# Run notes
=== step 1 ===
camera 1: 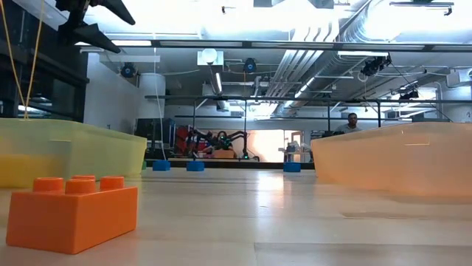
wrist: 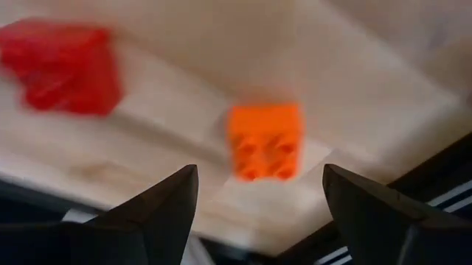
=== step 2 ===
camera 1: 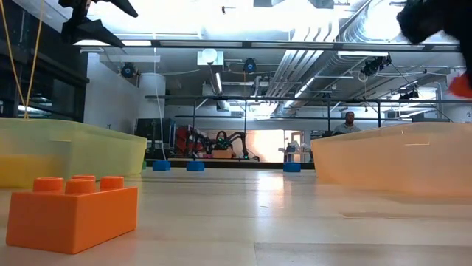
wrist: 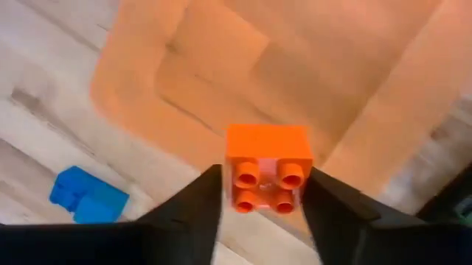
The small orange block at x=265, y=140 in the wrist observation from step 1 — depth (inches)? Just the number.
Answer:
4.3
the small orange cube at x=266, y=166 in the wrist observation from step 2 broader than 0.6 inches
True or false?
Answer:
True.
